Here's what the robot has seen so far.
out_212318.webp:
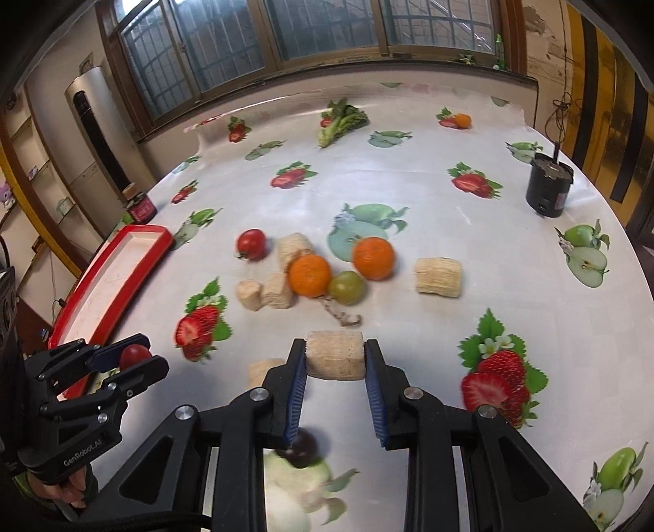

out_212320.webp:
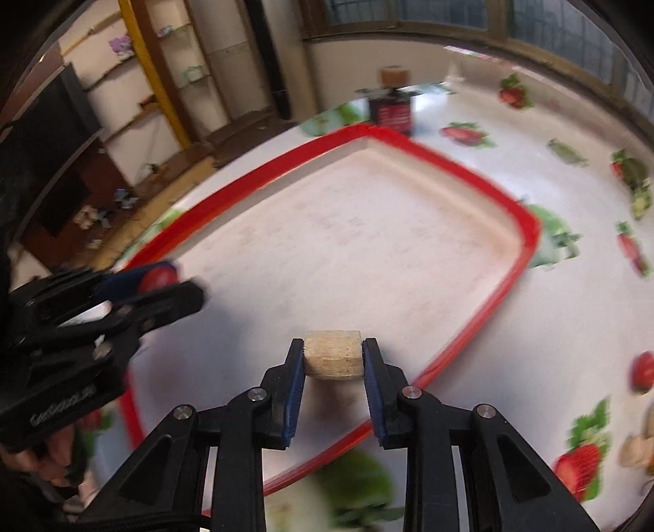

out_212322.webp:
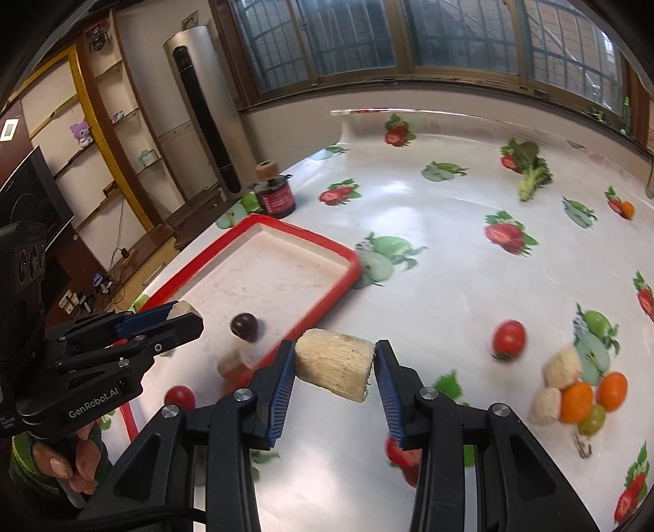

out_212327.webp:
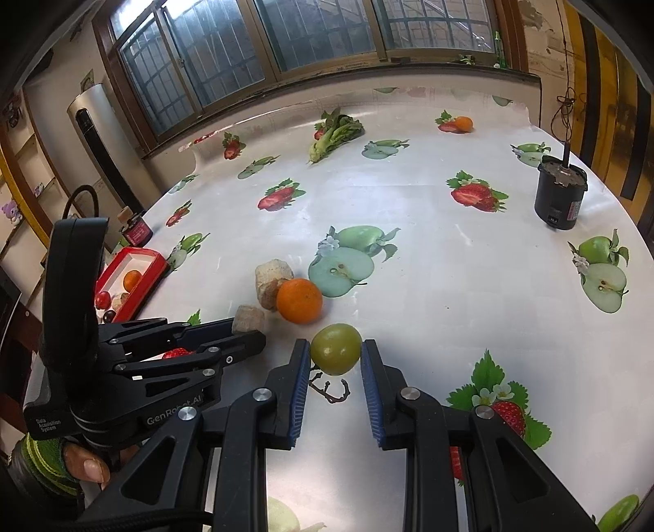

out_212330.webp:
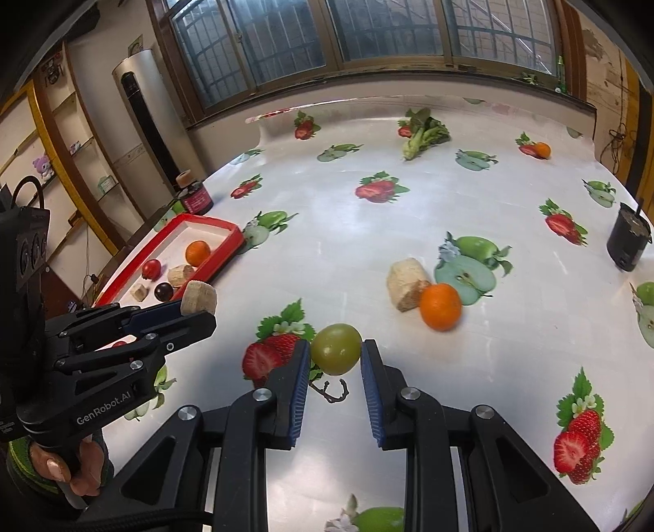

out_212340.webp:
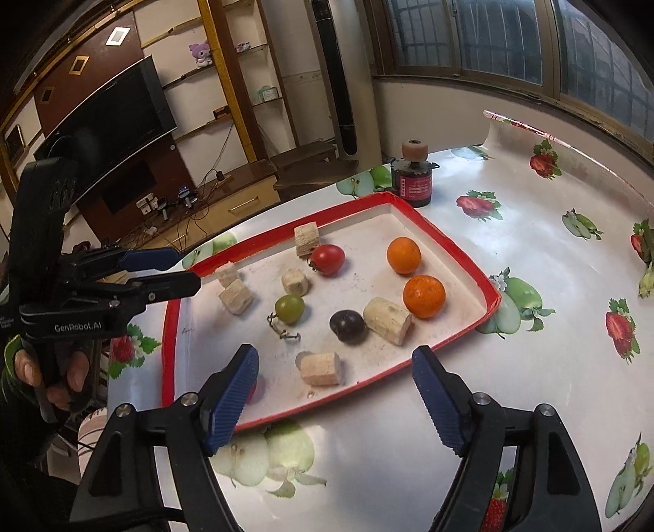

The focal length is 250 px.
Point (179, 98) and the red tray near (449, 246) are two hundred six centimetres apart.
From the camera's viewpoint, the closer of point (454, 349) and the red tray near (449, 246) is point (454, 349).
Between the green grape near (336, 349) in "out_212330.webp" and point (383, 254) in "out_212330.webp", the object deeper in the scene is point (383, 254) in "out_212330.webp".
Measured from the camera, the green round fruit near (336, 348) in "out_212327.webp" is twelve centimetres away.
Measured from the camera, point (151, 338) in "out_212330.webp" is eleven centimetres away.
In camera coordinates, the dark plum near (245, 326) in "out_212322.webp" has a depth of twenty-three centimetres.
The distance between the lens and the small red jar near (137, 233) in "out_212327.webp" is thirty-nine centimetres.
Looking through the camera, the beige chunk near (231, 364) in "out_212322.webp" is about twenty-two centimetres away.
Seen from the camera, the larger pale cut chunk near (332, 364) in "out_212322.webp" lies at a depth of ten centimetres.
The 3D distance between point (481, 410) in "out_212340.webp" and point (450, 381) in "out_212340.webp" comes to two centimetres.
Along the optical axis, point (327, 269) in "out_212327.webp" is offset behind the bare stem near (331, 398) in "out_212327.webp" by seven centimetres.
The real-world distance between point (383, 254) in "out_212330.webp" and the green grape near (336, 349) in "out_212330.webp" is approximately fifteen centimetres.
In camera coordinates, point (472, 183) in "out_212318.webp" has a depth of twenty-eight centimetres.
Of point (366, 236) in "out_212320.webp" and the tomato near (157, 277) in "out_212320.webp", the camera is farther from point (366, 236) in "out_212320.webp".
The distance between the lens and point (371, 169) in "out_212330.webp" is thirty-eight centimetres.
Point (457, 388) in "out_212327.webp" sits fourteen centimetres from the camera.
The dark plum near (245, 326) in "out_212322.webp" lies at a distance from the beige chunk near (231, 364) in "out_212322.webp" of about four centimetres.
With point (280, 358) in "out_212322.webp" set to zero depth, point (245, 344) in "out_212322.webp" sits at fourteen centimetres.
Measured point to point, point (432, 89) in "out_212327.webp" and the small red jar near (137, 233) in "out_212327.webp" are sixty-eight centimetres apart.
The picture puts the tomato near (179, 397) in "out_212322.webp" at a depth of eighteen centimetres.
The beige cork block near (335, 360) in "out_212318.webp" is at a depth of ten centimetres.
